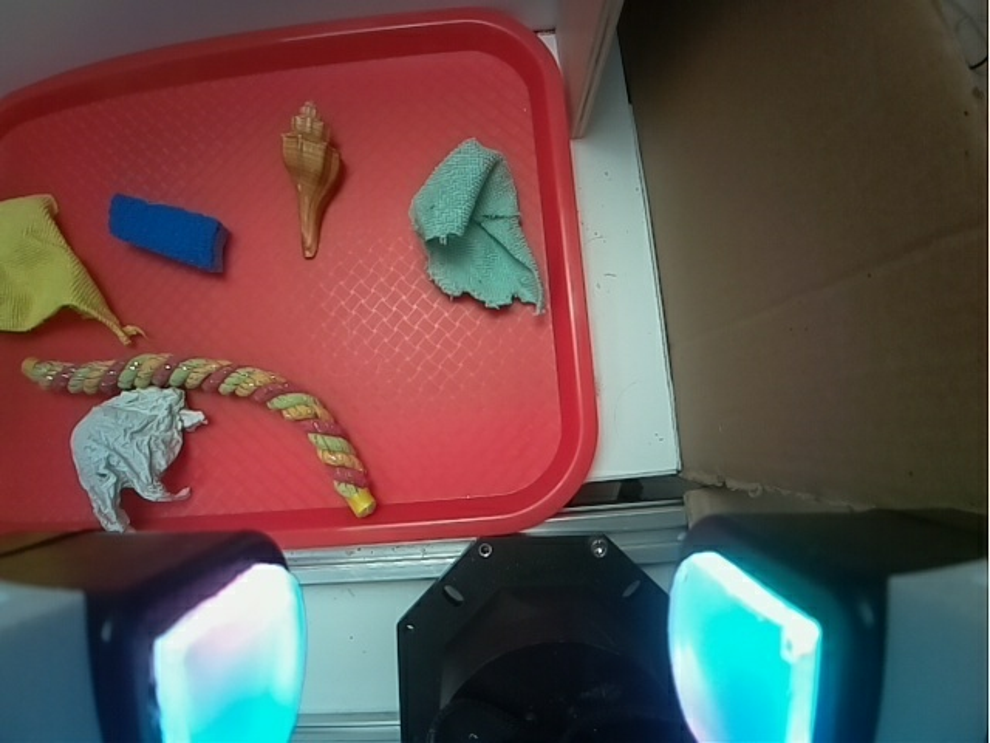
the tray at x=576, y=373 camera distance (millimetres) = 297
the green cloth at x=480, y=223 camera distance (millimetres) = 298
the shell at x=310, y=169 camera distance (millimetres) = 297
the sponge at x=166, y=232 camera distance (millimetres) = 298
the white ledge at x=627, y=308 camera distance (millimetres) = 312
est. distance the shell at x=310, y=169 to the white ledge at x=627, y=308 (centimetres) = 20.8
